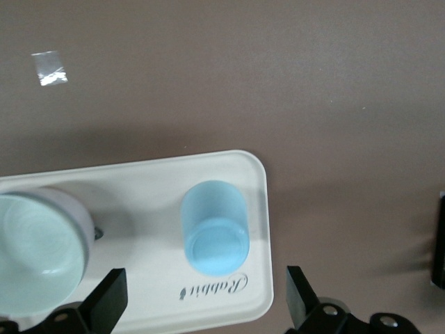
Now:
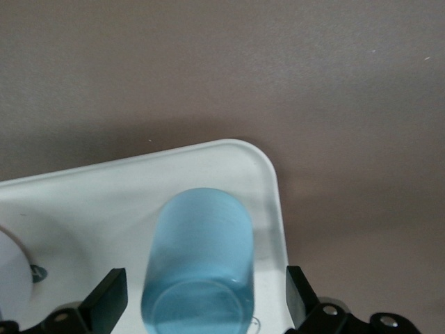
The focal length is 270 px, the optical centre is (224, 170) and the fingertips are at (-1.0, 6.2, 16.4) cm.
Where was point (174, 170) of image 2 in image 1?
[198, 168]
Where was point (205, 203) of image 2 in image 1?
[218, 189]
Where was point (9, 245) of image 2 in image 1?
[83, 210]
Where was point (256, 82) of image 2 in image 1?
[257, 114]
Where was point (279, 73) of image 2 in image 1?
[272, 110]
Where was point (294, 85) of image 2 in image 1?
[281, 118]
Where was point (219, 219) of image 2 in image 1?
[229, 199]
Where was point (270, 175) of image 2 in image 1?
[262, 175]
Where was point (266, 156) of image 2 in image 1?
[261, 163]
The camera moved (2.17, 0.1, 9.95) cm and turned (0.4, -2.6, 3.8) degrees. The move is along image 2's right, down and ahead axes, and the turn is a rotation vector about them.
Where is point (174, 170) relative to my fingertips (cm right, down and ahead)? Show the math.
Same point in image 1: (198, 168)
Lens distortion: small
Without the rotation = (198, 168) rotated by (-0.4, 2.6, -3.8) degrees = (210, 171)
Parallax in x = 210 − 174 = 36 px
Pixels from centre = 210 − 224 = -14 px
Depth = (focal length × move right − pixels from centre × move ahead) ÷ parallax = (270 × 2.17 − (-14) × 9.95) ÷ 36 = (585.9 − (-139.3)) ÷ 36 = 725.2 ÷ 36 = 20.1 cm
Right of the camera = (x − centre x) × depth ÷ focal length = (174 − 224) × 20.1 ÷ 270 = -3.7 cm
Down from the camera = (y − centre y) × depth ÷ focal length = (170 − 170) × 20.1 ÷ 270 = 0.0 cm
Offset = (right, down, depth) − fingertips = (-3.7, 0.0, 20.1) − (-1.0, 6.2, 16.4) = (-2.7, -6.2, 3.7) cm
Between the fingers? no
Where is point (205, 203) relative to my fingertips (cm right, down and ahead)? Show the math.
Same point in image 1: (218, 189)
Lens distortion: small
Without the rotation = (218, 189) rotated by (-0.4, 2.6, -3.8) degrees = (232, 191)
Parallax in x = 232 − 205 = 27 px
Pixels from centre = 232 − 224 = 8 px
Depth = (focal length × move right − pixels from centre × move ahead) ÷ parallax = (270 × 2.17 − 8 × 9.95) ÷ 27 = (585.9 − 79.6) ÷ 27 = 506.3 ÷ 27 = 18.8 cm
Right of the camera = (x − centre x) × depth ÷ focal length = (205 − 224) × 18.8 ÷ 270 = -1.3 cm
Down from the camera = (y − centre y) × depth ÷ focal length = (203 − 170) × 18.8 ÷ 270 = 2.3 cm
Offset = (right, down, depth) − fingertips = (-1.3, 2.3, 18.8) − (-1.0, 6.2, 16.4) = (-0.3, -3.9, 2.4) cm
Between the fingers? no
